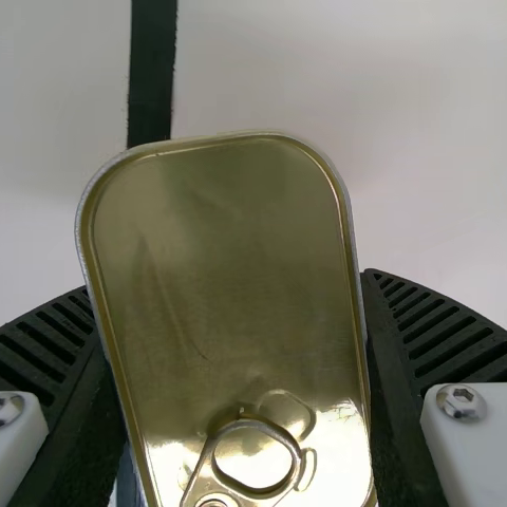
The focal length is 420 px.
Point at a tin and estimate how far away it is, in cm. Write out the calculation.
Pixel: (227, 275)
Edge pixels: (101, 341), (363, 314)
Span in the image = √((363 - 101)² + (341 - 314)²) = 263 px
True span ≈ 5.5 cm
Distance = focal length × true span / span in the image = 420 × 5.5 / 263 = 8.8 cm
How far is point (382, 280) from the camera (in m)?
0.110
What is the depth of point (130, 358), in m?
0.084
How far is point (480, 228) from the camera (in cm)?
21.4
